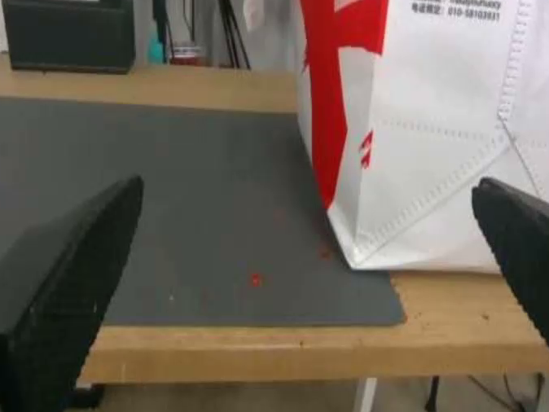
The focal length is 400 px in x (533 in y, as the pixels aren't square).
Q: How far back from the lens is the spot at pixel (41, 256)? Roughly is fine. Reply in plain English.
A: Estimated at 8 centimeters.
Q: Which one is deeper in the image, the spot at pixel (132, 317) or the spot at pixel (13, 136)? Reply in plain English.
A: Farther: the spot at pixel (13, 136)
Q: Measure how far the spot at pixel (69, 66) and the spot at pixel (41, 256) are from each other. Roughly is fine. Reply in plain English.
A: Best guess: 75 centimeters.
